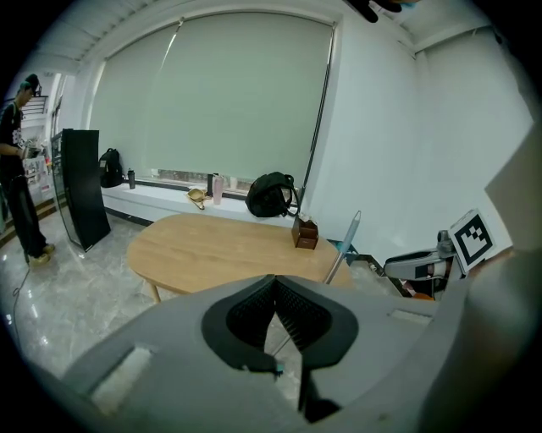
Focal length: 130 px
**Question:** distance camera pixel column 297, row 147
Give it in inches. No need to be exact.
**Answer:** 41 inches

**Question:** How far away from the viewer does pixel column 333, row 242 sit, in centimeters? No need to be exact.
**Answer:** 105 centimeters

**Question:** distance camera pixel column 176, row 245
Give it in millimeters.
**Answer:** 446 millimeters

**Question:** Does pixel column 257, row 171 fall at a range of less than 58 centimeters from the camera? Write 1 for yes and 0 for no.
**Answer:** 0

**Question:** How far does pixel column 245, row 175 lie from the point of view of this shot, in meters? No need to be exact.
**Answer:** 1.13 meters

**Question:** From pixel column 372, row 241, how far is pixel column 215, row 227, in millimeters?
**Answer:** 1504 millimeters

